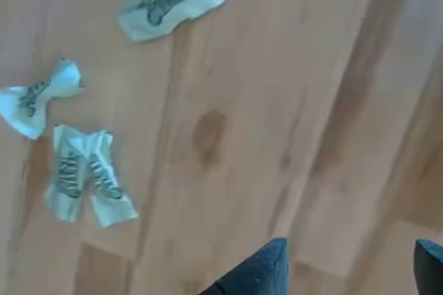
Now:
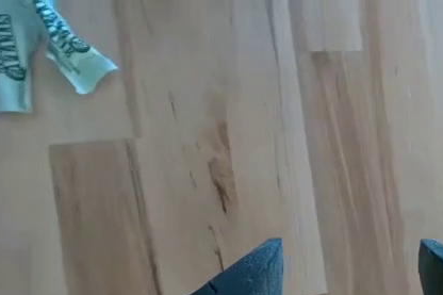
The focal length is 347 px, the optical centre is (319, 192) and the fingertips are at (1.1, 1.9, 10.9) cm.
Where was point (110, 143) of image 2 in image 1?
[118, 257]
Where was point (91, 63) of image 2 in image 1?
[121, 206]
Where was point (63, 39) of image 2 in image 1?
[104, 189]
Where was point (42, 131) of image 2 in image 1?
[79, 233]
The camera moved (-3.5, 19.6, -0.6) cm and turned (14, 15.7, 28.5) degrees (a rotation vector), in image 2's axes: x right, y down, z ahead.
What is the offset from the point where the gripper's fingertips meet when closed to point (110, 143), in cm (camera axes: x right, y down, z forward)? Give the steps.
Same point in image 1: (118, 257)
Lens distortion: small
Corrected for the turn = (118, 257) rotated by (-14, -15.7, -28.5) degrees = (34, 532)
Parallax in y = 532 − 143 = 389 px
Pixels from centre = 532 − 192 = 340 px
Depth = (focal length × move down − pixels from centre × move ahead) ÷ parallax = (347 × 19.6 − 340 × (-0.6)) ÷ 389 = (6801.2 − (-204)) ÷ 389 = 7005.2 ÷ 389 = 18.0 cm
Right of the camera ≈ -11.0 cm
Down from the camera ≈ -2.6 cm
Offset = (right, down, depth) − fingertips = (-11.0, -2.6, 18.0) − (1.1, 1.9, 10.9) = (-12.1, -4.5, 7.1) cm
Between the fingers? no
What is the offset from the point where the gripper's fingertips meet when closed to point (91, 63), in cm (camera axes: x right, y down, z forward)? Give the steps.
Same point in image 1: (121, 206)
Lens distortion: small
Corrected for the turn = (121, 206) rotated by (-14, -15.7, -28.5) degrees = (13, 460)
Parallax in y = 460 − 63 = 397 px
Pixels from centre = 460 − 192 = 268 px
Depth = (focal length × move down − pixels from centre × move ahead) ÷ parallax = (347 × 19.6 − 268 × (-0.6)) ÷ 397 = (6801.2 − (-160.8)) ÷ 397 = 6962 ÷ 397 = 17.5 cm
Right of the camera ≈ -11.7 cm
Down from the camera ≈ -6.6 cm
Offset = (right, down, depth) − fingertips = (-11.7, -6.6, 17.5) − (1.1, 1.9, 10.9) = (-12.8, -8.5, 6.6) cm
Between the fingers? no
